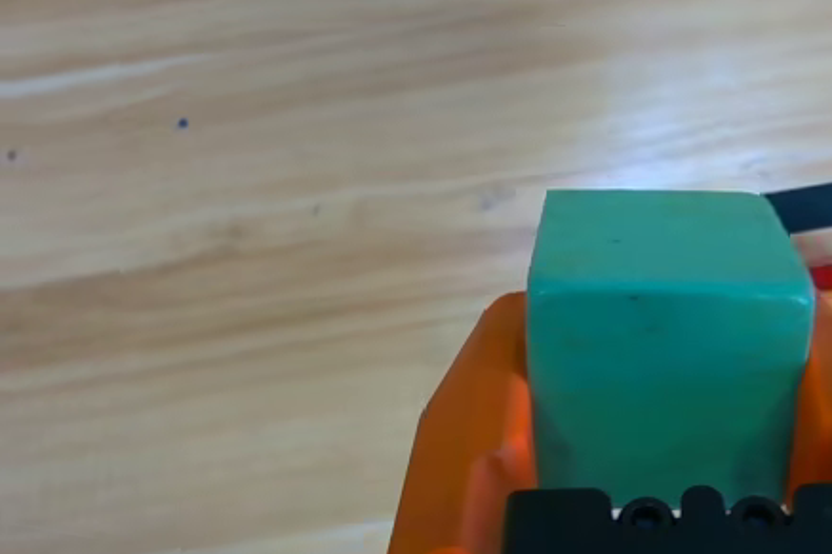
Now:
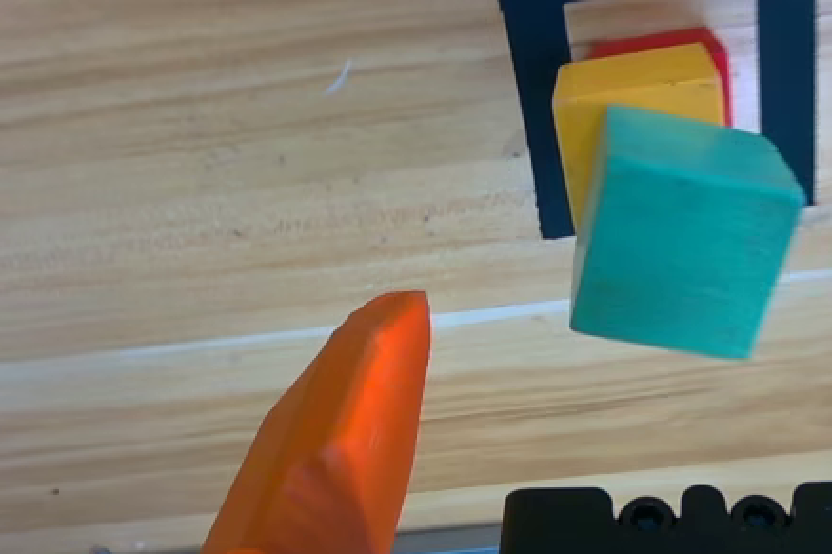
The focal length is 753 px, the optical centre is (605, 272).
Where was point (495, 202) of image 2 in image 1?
hidden
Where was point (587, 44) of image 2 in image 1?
hidden
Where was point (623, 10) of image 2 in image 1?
hidden
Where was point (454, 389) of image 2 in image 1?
hidden
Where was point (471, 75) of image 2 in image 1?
hidden
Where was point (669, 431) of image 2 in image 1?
out of view
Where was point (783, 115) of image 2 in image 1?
out of view
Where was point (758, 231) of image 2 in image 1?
moved
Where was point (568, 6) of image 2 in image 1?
hidden
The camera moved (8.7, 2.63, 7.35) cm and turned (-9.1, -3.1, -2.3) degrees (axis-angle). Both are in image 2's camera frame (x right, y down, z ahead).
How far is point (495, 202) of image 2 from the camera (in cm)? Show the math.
Match in image 1: hidden, so can't triangulate
Depth ≈ 27.5 cm
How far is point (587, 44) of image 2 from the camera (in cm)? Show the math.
Match in image 1: hidden, so can't triangulate
Depth ≈ 24.9 cm
